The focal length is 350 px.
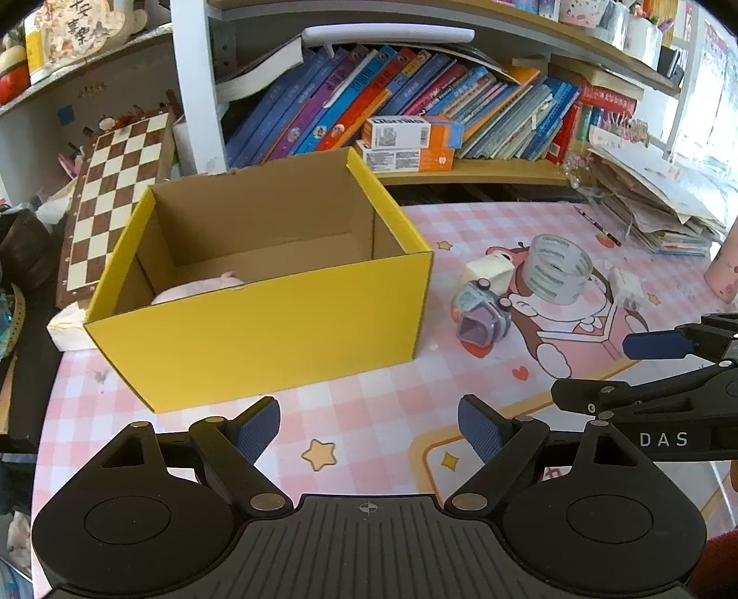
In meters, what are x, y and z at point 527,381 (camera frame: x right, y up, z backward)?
(0.143, -0.058, -0.285)

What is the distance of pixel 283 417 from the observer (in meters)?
0.26

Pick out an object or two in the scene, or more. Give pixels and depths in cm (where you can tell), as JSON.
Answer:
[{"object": "yellow cardboard box", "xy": [258, 332], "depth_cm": 21.9}, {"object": "small white packet", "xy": [625, 286], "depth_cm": 34.7}, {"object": "small toy car", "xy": [482, 318], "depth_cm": 29.0}, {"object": "pink cup", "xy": [724, 272]}, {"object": "chessboard", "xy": [116, 194], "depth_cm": 32.1}, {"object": "white block", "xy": [489, 274], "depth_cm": 32.4}]

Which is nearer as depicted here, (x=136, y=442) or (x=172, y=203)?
(x=136, y=442)

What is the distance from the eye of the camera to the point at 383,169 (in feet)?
1.55

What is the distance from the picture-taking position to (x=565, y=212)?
0.52 m

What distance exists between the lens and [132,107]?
415 mm

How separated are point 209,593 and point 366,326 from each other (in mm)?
216

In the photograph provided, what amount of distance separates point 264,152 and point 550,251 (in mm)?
429

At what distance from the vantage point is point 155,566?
0.04 metres

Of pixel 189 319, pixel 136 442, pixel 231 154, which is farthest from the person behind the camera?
pixel 231 154

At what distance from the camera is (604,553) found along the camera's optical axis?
0.123 ft

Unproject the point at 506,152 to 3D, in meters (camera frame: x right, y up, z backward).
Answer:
(0.252, 0.308, -0.550)

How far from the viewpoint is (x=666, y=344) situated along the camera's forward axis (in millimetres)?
146

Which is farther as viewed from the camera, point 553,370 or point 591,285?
point 591,285

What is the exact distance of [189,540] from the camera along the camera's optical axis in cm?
4.5

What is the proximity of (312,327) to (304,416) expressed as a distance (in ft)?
0.25

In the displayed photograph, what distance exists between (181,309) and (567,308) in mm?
381
